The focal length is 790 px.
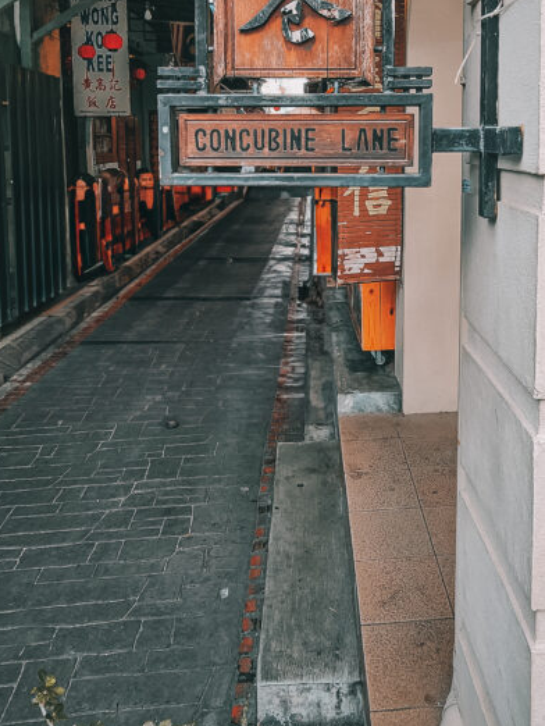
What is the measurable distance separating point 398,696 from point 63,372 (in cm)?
714

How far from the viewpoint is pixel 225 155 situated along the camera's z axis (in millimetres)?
2424

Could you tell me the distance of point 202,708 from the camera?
4279 millimetres

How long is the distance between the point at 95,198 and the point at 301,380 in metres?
7.07

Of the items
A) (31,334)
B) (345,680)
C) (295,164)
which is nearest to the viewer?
(295,164)

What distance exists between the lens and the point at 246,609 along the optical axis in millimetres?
5087

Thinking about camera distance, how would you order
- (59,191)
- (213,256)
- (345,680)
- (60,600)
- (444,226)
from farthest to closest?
1. (213,256)
2. (59,191)
3. (444,226)
4. (60,600)
5. (345,680)

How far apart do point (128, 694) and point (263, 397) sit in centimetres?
465

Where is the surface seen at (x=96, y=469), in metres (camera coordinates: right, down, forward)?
(-1.48, 0.86, 7.12)

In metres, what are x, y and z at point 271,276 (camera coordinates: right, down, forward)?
(0.00, -1.82, 16.15)

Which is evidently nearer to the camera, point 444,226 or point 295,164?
point 295,164

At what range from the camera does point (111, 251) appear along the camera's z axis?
15.6m

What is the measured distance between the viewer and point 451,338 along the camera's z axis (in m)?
6.66

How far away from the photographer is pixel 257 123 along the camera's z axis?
240 cm

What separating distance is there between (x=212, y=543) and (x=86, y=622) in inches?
42.2

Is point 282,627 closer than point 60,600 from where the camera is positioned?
Yes

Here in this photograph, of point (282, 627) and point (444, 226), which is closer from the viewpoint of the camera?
point (282, 627)

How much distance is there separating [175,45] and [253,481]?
15.6m

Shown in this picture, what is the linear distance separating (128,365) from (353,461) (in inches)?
188

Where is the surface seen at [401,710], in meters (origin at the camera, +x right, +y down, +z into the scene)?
(0.57, 1.47, 3.61)

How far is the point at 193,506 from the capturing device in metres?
6.37

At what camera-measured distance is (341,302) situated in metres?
12.2

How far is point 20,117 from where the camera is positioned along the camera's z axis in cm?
1095
